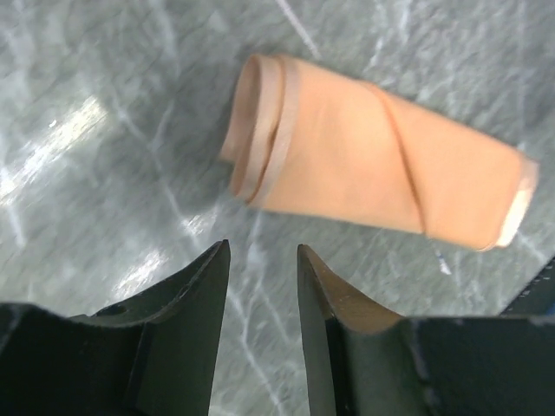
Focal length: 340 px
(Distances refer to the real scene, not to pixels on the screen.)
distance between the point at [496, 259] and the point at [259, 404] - 260 millimetres
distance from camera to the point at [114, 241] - 193 millimetres
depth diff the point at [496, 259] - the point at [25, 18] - 179 millimetres
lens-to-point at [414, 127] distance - 217 millimetres
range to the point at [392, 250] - 274 millimetres
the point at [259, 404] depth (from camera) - 269 millimetres
